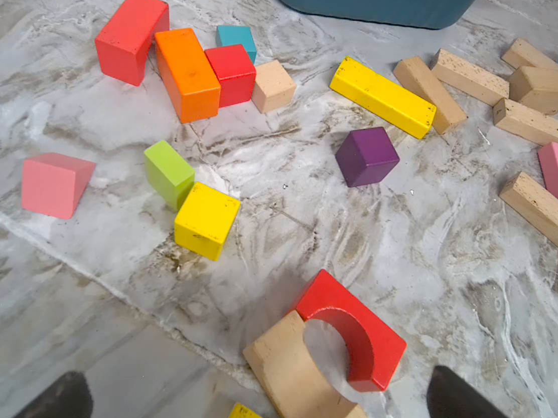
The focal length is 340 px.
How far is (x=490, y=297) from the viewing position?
24.6 cm

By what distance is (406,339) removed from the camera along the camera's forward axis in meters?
0.218

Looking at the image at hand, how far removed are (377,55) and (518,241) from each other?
0.645 ft

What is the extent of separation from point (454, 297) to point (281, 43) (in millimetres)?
240

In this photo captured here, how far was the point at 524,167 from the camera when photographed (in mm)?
315

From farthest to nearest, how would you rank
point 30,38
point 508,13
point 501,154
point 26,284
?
1. point 508,13
2. point 501,154
3. point 30,38
4. point 26,284

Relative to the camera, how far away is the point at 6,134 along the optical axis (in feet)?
0.669

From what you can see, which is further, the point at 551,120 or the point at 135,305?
the point at 551,120

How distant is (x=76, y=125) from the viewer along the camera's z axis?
0.719ft

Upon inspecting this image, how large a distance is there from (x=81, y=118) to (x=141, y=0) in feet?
0.317

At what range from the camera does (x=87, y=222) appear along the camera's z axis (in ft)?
0.641

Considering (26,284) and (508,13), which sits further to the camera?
(508,13)

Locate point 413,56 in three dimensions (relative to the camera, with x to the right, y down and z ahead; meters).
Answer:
(0.126, -0.135, 0.322)

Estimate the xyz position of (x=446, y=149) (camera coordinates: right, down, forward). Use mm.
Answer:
(144, -49, 300)

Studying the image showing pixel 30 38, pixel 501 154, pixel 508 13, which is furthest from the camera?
pixel 508 13

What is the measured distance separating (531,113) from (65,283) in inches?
15.81

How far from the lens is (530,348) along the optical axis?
0.782ft

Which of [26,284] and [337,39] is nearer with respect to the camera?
[26,284]

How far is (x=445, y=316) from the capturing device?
231mm

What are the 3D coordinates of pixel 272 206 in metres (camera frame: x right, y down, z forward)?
(-0.005, -0.001, 0.232)

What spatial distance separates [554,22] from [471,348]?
452mm

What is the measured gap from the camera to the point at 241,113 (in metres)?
0.259

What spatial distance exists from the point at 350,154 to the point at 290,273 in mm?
91
